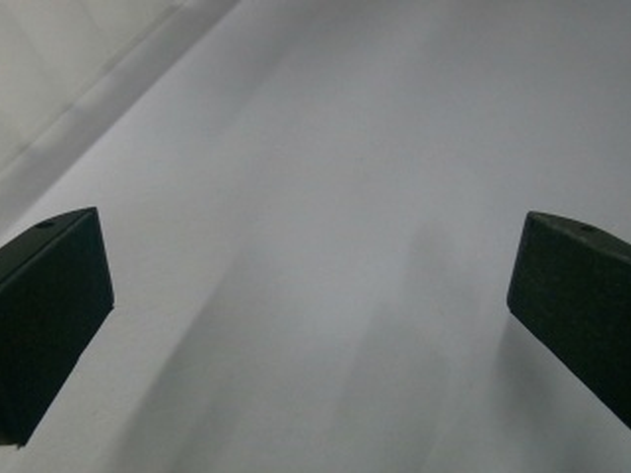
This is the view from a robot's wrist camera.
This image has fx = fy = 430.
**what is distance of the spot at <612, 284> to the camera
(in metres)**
0.07 m

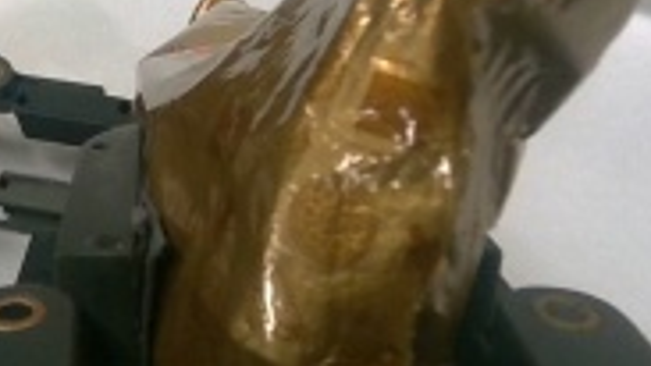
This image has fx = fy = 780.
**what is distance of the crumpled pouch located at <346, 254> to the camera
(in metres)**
0.06 m

